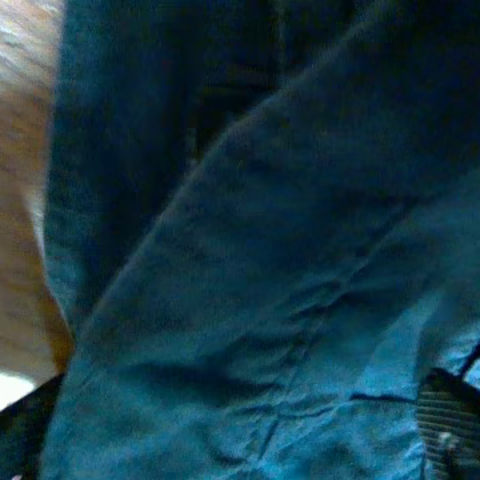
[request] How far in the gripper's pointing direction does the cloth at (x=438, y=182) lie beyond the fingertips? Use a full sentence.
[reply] Only counting the approach direction, the cloth at (x=438, y=182) is forward of the fingertip plane by 0.006 m.
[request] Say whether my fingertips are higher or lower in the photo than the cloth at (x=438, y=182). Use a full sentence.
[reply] In the photo, the fingertips appear lower than the cloth at (x=438, y=182).
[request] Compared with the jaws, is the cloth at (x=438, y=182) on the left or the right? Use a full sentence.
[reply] Aligning the TCP with the cloth at (x=438, y=182) requires a shift to the right.
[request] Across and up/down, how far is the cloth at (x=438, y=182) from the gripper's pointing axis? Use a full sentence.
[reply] The sideways and vertical offset from the gripper's axis to the cloth at (x=438, y=182) is 0.036 m to the right and 0.047 m up.
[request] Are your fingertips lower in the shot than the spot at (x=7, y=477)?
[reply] No.
